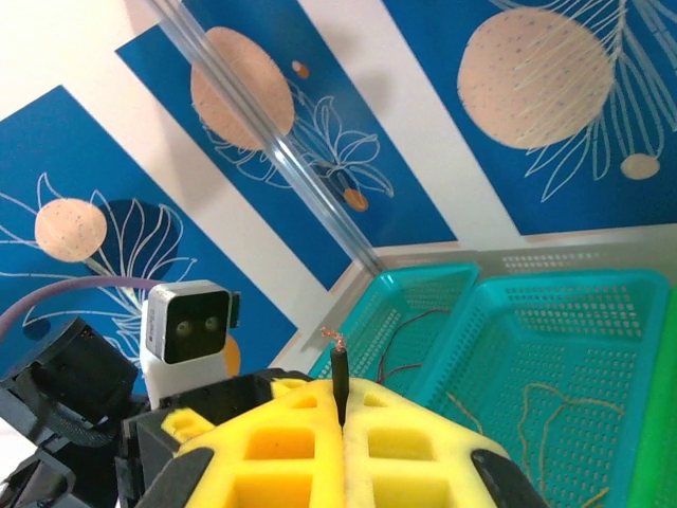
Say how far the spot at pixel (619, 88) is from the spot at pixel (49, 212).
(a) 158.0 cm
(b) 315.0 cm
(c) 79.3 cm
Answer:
c
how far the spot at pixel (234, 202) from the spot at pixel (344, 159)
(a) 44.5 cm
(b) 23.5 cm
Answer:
b
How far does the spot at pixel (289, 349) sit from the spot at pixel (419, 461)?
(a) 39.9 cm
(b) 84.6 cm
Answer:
b
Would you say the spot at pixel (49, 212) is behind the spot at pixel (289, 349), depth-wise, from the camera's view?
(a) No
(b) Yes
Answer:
a
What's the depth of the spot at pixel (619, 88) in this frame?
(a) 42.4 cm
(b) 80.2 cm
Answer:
a
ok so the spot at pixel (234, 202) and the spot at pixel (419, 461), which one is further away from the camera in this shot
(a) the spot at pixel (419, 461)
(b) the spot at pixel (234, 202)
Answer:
b
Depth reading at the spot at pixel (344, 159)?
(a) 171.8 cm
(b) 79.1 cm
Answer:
b
